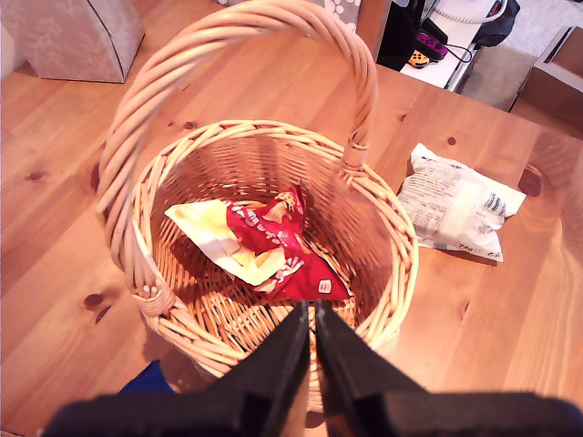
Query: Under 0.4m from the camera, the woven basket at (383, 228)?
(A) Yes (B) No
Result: A
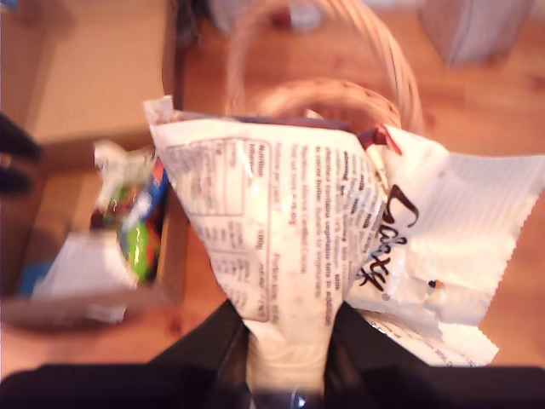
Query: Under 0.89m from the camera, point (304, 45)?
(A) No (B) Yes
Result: B
